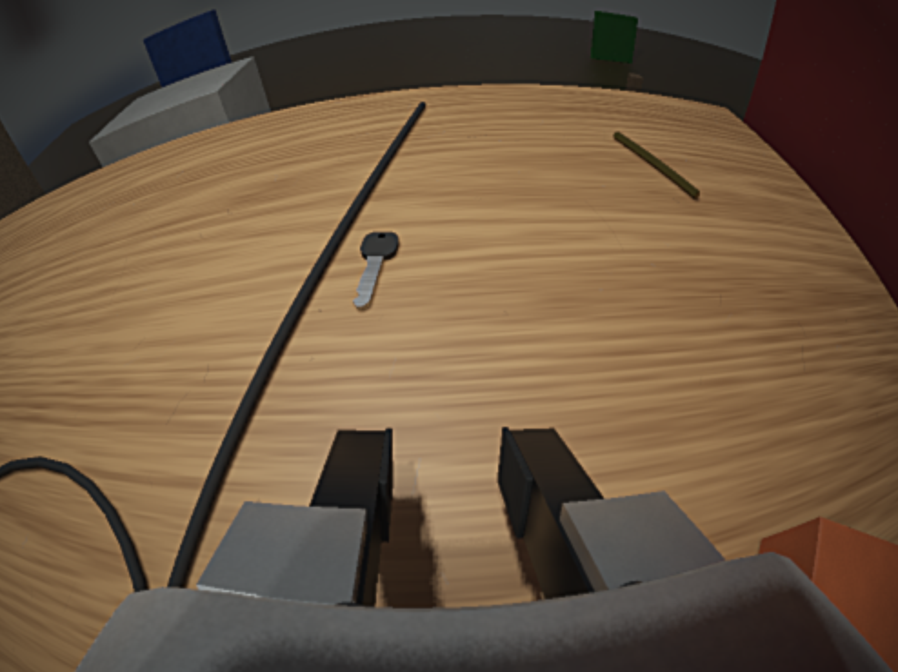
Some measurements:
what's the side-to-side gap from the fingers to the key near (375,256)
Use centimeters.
Left by 2.8 cm.

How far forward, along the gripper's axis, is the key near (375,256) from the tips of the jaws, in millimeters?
98 mm.

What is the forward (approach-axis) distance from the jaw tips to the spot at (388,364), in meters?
0.055 m.

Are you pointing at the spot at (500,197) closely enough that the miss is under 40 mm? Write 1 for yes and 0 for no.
0

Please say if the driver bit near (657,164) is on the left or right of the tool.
Right.

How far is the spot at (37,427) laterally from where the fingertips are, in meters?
Left by 0.226 m.

